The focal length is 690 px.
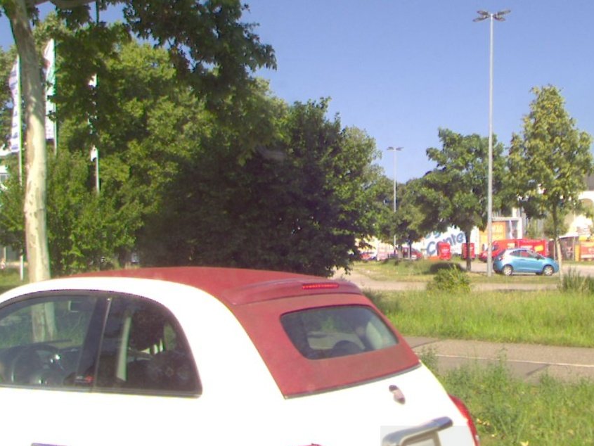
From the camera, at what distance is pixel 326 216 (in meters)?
17.0

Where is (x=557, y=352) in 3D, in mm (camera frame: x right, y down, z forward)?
(4206, 1999, 10795)

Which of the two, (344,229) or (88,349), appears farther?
(344,229)

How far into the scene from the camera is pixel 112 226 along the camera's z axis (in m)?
24.0

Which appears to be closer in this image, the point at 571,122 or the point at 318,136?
the point at 318,136

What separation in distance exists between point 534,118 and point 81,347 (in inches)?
819

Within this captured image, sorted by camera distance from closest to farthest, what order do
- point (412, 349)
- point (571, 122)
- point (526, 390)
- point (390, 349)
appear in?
point (390, 349) < point (412, 349) < point (526, 390) < point (571, 122)

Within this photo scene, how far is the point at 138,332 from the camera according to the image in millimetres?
2760

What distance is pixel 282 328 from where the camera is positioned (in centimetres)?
256

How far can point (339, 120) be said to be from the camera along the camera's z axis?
17492 millimetres

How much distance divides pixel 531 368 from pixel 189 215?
390 inches

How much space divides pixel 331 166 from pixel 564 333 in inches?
297

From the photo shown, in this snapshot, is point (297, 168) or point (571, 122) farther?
point (571, 122)

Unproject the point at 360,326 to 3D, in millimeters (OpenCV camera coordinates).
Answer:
(278, 439, 3002)

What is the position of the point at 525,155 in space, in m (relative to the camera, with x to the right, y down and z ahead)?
(7.05, -2.00, 21.07)

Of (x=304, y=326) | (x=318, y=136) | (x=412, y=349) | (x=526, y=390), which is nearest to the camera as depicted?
(x=304, y=326)

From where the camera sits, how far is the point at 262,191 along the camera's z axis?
1643 cm

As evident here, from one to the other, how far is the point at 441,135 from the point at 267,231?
2313cm

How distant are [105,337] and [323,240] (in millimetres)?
14360

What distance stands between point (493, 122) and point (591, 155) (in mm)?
12858

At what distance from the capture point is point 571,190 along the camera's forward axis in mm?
20458

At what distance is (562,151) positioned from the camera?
2030 cm

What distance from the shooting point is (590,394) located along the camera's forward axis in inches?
266
